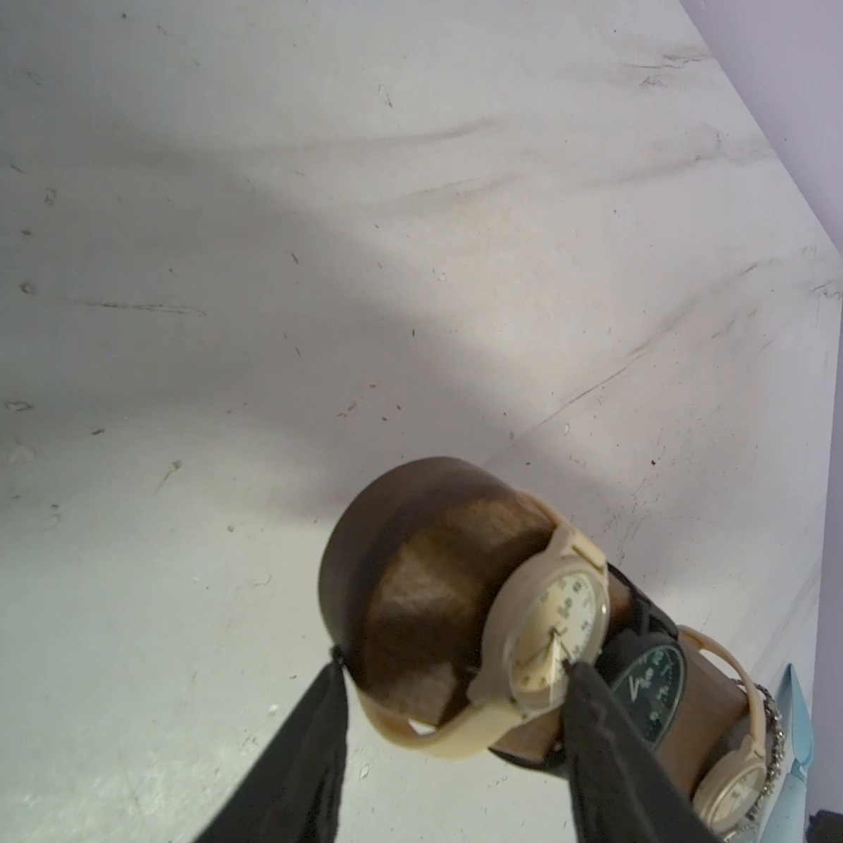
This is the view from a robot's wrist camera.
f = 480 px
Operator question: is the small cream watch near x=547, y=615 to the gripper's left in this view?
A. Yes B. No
B.
